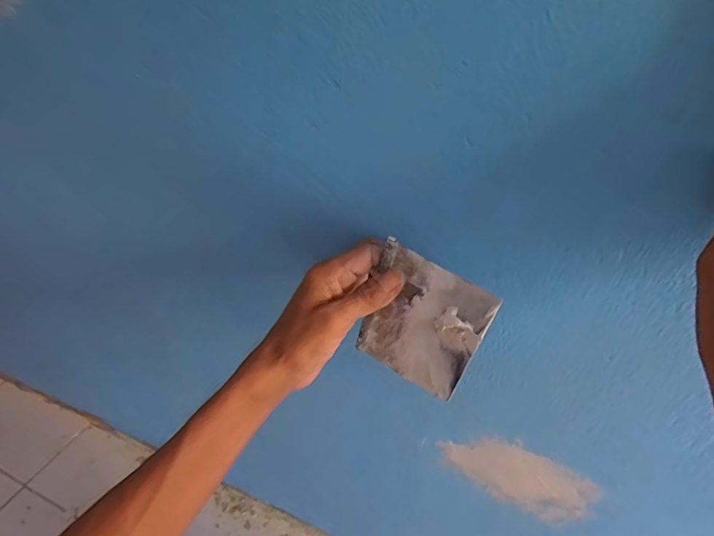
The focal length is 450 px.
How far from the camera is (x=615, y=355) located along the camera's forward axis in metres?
0.346

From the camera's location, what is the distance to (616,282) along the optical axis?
0.308m

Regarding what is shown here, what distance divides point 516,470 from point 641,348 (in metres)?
0.216

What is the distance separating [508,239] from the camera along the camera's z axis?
1.066ft

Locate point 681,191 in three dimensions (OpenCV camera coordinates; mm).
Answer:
(178, -42, 250)

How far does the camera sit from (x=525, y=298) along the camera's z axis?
0.350 metres

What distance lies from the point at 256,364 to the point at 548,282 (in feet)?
0.723

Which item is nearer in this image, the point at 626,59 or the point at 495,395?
the point at 626,59

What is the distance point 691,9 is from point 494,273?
0.194 m

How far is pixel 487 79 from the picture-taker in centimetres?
26.8

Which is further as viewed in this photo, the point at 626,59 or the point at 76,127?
the point at 76,127

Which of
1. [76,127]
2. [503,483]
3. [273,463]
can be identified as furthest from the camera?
[76,127]

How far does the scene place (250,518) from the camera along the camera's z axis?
91.7 cm

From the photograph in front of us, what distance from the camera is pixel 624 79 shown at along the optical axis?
0.236 m

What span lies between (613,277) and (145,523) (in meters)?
0.353

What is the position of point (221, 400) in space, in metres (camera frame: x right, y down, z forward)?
(-0.096, 0.093, 0.321)

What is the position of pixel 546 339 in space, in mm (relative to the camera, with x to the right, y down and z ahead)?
(153, 57, 366)

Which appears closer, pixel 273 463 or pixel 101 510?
pixel 101 510

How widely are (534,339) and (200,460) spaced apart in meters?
0.271

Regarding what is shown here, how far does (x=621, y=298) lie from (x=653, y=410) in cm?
11.2

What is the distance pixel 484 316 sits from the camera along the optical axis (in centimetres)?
31.2

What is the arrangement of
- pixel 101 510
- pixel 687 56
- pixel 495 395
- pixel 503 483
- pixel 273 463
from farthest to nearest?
pixel 273 463 > pixel 503 483 > pixel 495 395 > pixel 101 510 > pixel 687 56

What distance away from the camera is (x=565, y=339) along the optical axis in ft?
1.173
